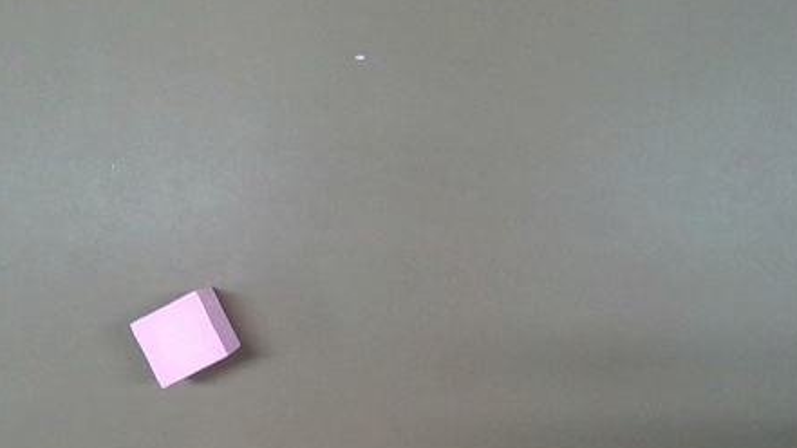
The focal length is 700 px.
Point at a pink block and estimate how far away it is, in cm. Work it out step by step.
Pixel: (187, 336)
Opposite edges: (147, 355), (226, 316)
Apparent size = sqrt((226 - 147)**2 + (355 - 316)**2) = 88 px
True size ~ 7.3 cm
Distance = focal length * true size / apparent size = 700 * 7.3 / 88 = 58.1 cm
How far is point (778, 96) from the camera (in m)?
0.58
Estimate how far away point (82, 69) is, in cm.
61.2
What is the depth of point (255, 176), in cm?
61.2
